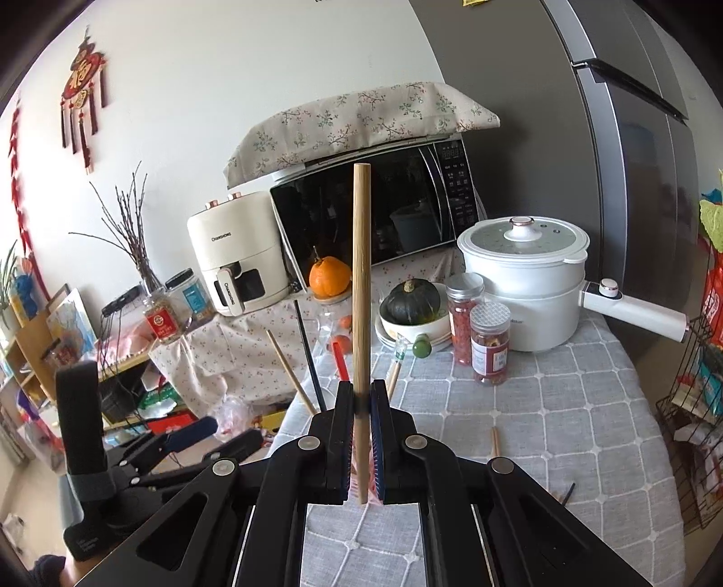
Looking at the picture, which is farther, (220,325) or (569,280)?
(220,325)

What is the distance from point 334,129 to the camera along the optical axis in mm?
454

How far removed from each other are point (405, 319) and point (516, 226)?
0.250m

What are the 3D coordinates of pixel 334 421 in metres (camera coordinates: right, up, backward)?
(-0.009, -0.033, -0.084)

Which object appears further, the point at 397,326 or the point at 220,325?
the point at 220,325

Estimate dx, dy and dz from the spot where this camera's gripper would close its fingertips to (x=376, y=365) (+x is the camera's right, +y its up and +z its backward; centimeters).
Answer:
(2.3, -5.2, -37.6)

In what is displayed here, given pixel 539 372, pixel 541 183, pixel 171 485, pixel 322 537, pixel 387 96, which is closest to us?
pixel 171 485

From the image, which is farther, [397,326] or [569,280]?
[397,326]

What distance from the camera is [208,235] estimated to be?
57.0 cm

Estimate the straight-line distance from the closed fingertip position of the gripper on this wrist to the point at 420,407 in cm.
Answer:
29.8

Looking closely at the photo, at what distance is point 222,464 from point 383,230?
0.590 metres

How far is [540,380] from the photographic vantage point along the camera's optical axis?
356 millimetres

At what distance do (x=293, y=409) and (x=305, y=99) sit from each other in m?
0.873

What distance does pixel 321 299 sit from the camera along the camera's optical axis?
52.2 cm

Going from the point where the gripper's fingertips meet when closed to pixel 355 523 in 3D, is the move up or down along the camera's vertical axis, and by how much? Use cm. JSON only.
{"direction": "down", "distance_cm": 20.9}

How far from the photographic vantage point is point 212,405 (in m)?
0.755

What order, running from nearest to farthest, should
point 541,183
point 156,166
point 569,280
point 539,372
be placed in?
1. point 569,280
2. point 539,372
3. point 541,183
4. point 156,166

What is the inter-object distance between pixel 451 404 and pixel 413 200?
429 mm

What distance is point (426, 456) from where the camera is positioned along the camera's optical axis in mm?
67

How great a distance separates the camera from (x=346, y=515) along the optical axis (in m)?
0.278

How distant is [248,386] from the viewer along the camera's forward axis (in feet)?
2.313

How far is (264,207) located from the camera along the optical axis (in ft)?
2.047

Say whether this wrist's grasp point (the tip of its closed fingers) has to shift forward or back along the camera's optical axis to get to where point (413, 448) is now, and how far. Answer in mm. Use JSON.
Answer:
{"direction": "back", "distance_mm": 58}

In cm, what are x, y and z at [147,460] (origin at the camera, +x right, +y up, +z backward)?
(-17.2, -11.4, -15.0)

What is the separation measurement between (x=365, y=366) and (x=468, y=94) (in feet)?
2.969

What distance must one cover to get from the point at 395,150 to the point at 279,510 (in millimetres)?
608

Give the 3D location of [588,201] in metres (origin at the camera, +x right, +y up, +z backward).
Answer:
(0.472, 0.245, -0.404)
